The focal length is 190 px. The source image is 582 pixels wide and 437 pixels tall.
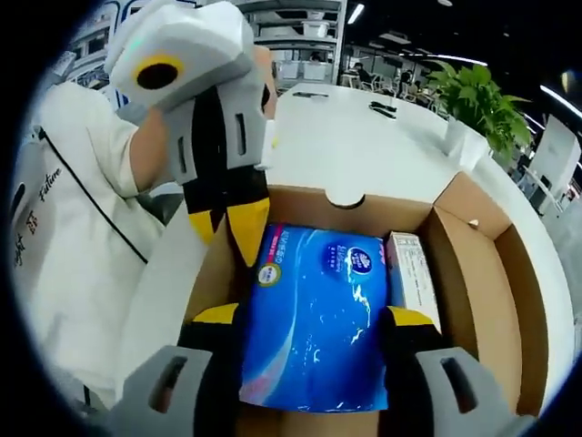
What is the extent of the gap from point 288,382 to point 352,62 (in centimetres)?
597.6

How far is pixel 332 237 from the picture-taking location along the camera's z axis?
0.143m

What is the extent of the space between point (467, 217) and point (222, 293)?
0.221 m

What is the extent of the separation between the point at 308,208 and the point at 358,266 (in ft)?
0.179

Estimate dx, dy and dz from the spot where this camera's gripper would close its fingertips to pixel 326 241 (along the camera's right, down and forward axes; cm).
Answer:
(0.3, -4.1, 1.2)

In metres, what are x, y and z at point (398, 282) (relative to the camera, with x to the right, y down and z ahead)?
(0.064, 0.042, 0.118)

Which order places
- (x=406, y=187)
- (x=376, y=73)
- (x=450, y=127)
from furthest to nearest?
1. (x=376, y=73)
2. (x=450, y=127)
3. (x=406, y=187)

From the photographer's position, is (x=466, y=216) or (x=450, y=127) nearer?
(x=466, y=216)

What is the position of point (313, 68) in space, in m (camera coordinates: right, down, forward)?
(0.073, -1.736, 1.656)

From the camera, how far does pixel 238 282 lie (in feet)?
0.431

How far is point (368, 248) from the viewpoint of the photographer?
14.0 cm

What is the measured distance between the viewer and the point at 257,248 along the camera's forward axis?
12.4 cm

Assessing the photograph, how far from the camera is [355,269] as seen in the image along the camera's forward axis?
126mm

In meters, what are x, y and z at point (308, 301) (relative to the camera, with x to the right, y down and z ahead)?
(0.001, 0.048, 0.108)

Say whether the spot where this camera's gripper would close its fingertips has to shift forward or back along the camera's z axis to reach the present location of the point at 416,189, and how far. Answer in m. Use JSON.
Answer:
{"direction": "forward", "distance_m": 0.179}

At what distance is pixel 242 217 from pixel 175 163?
66mm

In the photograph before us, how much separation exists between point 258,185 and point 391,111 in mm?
921

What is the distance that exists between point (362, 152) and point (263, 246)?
33.2 cm

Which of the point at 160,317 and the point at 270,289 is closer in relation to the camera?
the point at 270,289

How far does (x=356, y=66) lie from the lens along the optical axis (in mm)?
3845

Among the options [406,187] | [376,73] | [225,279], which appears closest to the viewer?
[225,279]

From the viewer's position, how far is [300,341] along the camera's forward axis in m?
0.091

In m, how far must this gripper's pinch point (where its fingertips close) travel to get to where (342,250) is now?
0.038

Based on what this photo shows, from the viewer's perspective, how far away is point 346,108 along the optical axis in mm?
650

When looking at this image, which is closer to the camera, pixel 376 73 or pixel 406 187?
pixel 406 187

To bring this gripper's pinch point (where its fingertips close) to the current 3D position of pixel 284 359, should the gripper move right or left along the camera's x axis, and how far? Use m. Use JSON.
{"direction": "left", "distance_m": 0.023}

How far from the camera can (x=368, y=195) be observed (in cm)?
13.2
